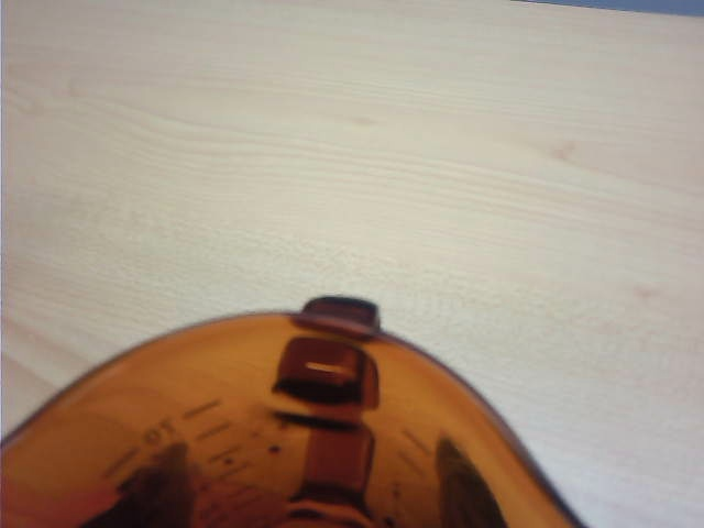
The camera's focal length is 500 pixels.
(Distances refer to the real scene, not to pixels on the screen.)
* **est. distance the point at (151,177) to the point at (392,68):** 15 centimetres.
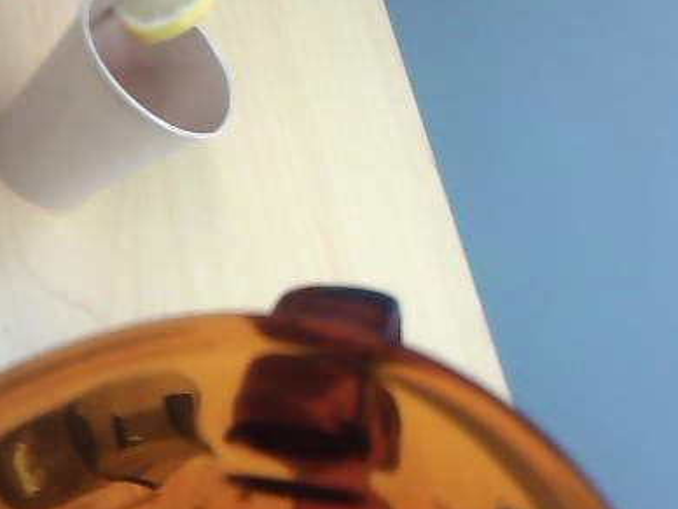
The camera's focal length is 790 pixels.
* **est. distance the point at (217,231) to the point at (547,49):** 162 centimetres.
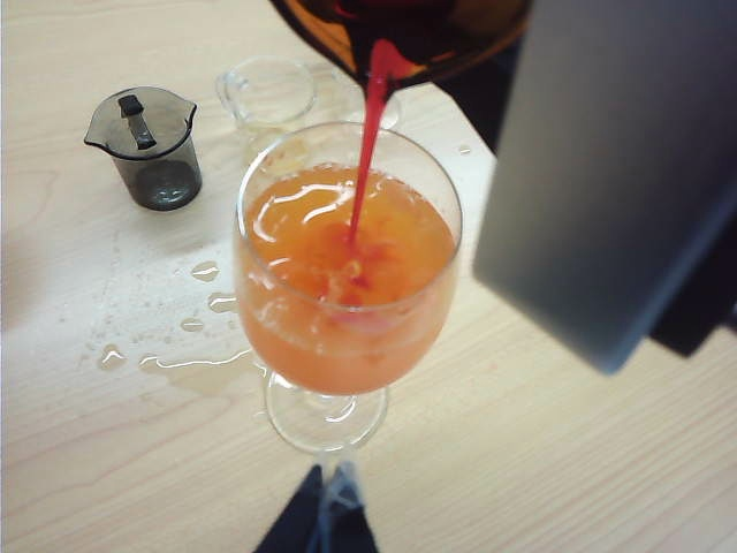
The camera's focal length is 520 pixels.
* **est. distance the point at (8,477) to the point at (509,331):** 31 centimetres.
